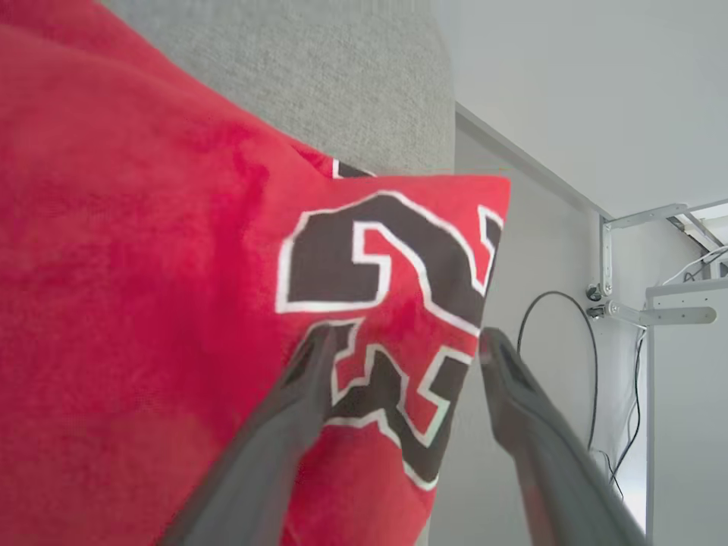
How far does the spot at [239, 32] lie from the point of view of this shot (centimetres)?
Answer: Approx. 18.5 centimetres
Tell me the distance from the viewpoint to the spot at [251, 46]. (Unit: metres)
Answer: Approx. 0.187 metres
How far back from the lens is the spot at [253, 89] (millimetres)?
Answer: Approx. 184 millimetres
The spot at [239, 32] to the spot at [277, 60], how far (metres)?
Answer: Approx. 0.021 metres
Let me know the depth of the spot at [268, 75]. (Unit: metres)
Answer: Approx. 0.189 metres
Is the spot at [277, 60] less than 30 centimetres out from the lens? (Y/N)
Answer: Y
